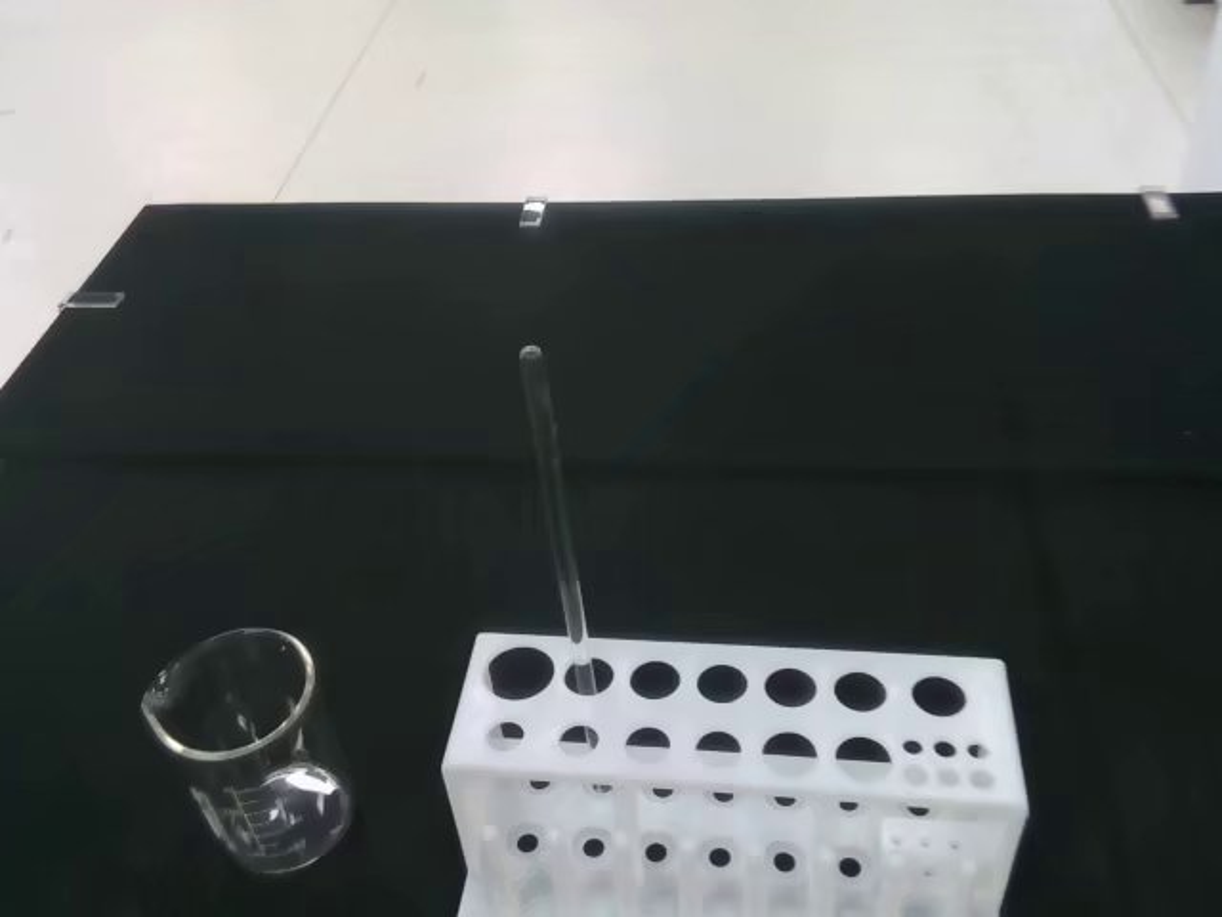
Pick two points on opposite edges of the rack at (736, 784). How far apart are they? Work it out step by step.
Real span ≈ 22.7 cm
Edge pixels: (443, 774), (1022, 774)
Span in the image = 1022 - 443 = 579 px
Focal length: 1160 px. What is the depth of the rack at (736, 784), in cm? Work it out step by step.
Distance from the camera = focal length · real span / span in the image = 1160 · 22.7 / 579 = 45.5 cm
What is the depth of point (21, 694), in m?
0.62
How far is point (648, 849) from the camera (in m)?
0.53
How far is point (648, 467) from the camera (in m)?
0.73
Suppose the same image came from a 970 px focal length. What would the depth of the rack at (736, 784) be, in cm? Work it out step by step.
Distance from the camera = focal length · real span / span in the image = 970 · 22.7 / 579 = 38.0 cm
